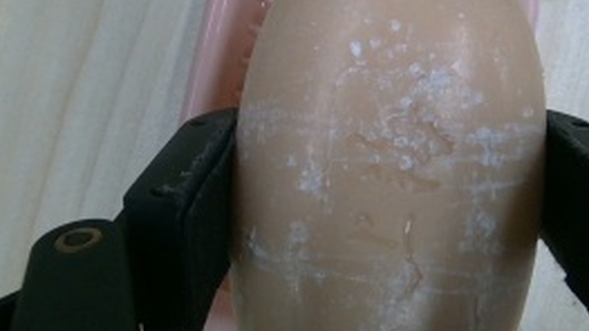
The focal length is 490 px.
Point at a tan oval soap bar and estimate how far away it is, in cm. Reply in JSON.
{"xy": [390, 117], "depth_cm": 7.5}
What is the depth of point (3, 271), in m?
0.164
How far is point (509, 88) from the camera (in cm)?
8.0
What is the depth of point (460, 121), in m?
0.076
